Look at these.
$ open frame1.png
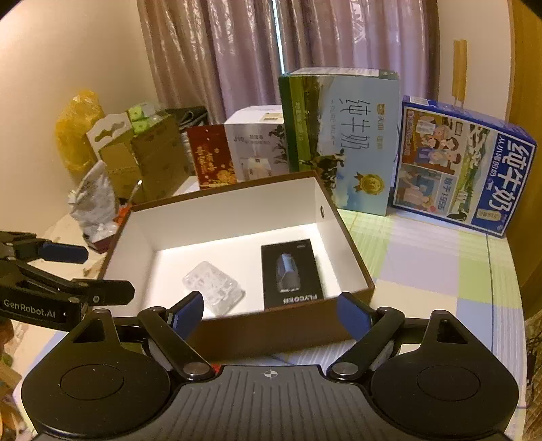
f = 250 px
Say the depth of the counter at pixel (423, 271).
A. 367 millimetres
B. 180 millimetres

A

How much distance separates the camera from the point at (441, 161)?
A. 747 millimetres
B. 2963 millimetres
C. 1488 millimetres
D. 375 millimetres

D

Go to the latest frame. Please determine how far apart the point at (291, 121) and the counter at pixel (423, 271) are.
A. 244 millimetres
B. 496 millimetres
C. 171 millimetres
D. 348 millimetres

D

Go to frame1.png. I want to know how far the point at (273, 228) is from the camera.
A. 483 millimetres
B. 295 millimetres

A

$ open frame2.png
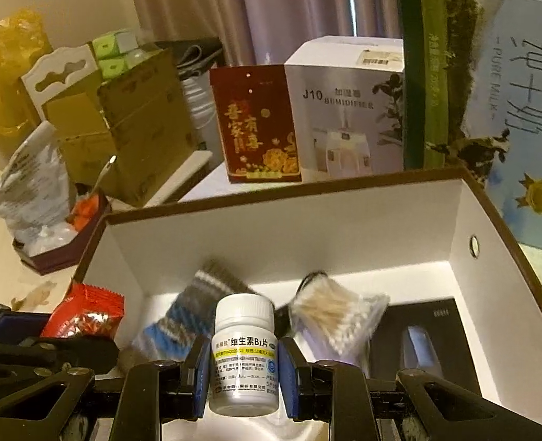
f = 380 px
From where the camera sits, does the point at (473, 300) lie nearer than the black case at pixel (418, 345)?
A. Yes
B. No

B

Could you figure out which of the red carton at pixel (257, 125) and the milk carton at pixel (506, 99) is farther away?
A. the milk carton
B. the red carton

B

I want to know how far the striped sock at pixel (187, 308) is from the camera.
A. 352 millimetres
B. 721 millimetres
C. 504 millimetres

A

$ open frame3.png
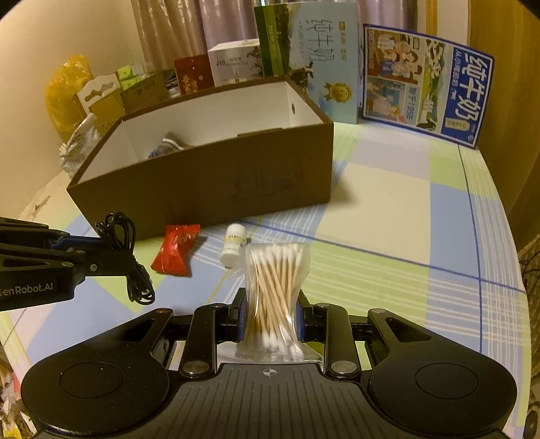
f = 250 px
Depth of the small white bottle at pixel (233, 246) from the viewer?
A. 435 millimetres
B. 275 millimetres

B

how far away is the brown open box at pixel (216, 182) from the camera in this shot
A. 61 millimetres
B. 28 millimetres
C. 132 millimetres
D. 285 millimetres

D

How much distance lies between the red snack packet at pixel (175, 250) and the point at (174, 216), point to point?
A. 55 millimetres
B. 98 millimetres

A

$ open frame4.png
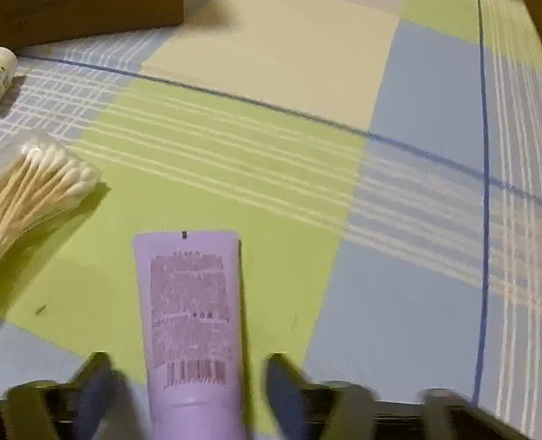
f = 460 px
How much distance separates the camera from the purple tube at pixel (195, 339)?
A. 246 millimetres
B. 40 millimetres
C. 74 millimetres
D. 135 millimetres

D

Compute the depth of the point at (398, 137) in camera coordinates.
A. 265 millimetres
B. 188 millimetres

A

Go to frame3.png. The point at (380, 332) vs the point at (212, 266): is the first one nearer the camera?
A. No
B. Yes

B

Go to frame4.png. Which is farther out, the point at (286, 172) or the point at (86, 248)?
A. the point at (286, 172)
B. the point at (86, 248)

A

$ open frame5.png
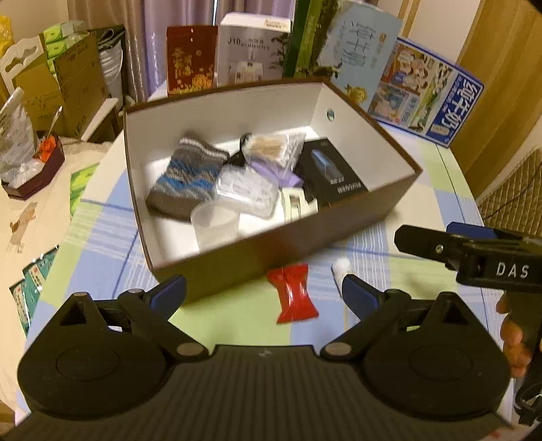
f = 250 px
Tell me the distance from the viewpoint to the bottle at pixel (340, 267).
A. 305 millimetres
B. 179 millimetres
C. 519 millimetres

A

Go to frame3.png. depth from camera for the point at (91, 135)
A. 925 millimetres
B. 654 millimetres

A

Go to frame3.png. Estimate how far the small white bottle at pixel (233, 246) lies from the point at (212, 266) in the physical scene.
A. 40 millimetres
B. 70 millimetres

A

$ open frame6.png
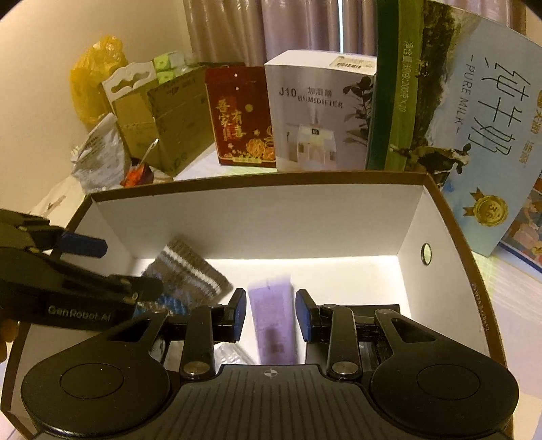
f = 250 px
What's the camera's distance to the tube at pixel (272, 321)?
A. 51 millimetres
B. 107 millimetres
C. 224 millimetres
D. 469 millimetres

C

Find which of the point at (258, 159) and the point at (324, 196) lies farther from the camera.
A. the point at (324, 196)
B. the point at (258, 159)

B

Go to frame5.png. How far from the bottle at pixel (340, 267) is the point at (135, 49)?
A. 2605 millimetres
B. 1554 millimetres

B

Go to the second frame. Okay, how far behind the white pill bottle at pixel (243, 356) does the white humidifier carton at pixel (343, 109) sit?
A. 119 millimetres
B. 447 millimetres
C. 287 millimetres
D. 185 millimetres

C

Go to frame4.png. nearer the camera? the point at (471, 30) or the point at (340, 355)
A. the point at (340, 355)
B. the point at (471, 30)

A

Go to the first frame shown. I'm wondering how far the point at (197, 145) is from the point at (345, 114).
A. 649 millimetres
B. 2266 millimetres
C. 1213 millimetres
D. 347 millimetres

D

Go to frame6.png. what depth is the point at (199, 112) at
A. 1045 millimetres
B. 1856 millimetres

A

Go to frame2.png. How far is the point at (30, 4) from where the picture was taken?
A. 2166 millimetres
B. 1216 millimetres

B

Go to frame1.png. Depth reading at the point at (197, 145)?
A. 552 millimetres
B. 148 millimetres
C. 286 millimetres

A

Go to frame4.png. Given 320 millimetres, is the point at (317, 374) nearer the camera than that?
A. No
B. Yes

B

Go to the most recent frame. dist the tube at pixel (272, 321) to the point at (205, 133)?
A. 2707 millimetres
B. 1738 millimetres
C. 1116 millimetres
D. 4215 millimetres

C

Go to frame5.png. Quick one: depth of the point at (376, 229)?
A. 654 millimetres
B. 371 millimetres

B

